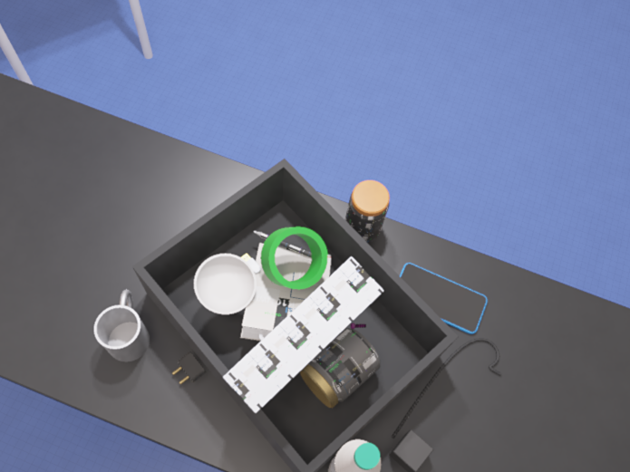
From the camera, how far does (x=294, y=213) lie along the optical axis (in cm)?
115.7

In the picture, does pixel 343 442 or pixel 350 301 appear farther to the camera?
pixel 343 442

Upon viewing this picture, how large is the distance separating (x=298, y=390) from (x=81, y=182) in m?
0.540

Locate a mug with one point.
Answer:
[122,331]

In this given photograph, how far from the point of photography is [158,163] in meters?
1.188

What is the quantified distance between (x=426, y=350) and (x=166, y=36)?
1.562 m

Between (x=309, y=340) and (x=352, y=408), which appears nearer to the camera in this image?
(x=309, y=340)

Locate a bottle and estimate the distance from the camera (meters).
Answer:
(354, 467), 0.799 meters

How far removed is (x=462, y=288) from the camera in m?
1.108

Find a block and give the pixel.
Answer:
(411,452)

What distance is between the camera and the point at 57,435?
1.626m

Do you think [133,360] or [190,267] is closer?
[133,360]

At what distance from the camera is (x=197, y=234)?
1020 millimetres

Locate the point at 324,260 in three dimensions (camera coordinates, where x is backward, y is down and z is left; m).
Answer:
(-1.000, 0.038, -0.016)

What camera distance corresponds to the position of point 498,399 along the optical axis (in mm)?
1039

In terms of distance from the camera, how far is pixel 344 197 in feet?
6.414

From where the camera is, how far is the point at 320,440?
3.266ft

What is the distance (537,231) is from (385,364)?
3.522 feet

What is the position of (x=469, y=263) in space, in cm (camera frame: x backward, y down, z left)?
(-113.8, 4.8, -27.3)

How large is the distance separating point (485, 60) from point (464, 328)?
1.401m
